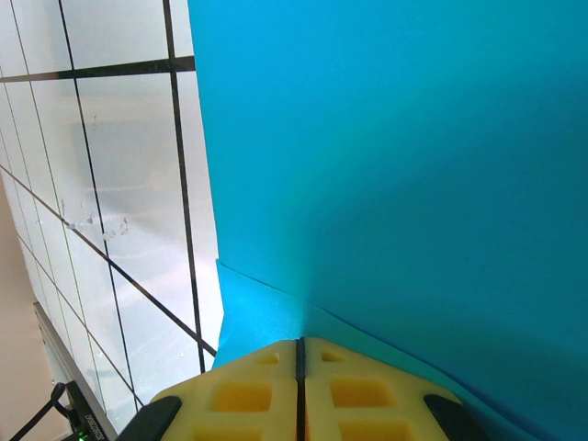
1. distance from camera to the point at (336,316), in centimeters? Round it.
approximately 8 cm
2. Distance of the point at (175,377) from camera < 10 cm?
no
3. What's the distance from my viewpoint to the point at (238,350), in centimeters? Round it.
approximately 12 cm
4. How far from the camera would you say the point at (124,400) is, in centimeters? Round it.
approximately 27 cm
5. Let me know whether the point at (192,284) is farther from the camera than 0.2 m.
no
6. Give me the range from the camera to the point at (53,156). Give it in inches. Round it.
approximately 10 in
